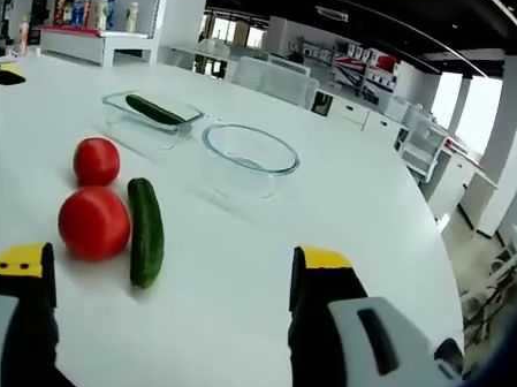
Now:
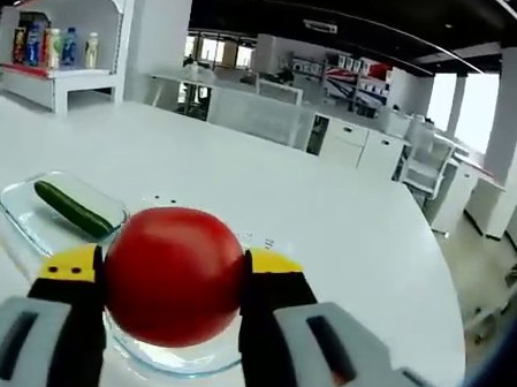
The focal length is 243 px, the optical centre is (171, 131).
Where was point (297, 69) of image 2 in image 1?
[307, 54]
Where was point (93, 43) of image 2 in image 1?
[134, 11]
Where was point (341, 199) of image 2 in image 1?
[337, 140]
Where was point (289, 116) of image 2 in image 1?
[299, 86]
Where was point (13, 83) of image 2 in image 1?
[55, 43]
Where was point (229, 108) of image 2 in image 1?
[248, 73]
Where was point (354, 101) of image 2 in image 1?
[360, 90]
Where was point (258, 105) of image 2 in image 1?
[272, 74]
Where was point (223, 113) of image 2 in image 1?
[243, 76]
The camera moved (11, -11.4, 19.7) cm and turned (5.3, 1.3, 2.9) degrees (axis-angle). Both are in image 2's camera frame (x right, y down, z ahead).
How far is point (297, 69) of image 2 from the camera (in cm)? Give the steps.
In image 1: (307, 54)
Lens distortion: too large to triangulate
Depth by eye ≈ 627.7 cm
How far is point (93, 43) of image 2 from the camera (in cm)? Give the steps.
In image 1: (134, 11)
Lens distortion: too large to triangulate
Depth by eye ≈ 107.1 cm
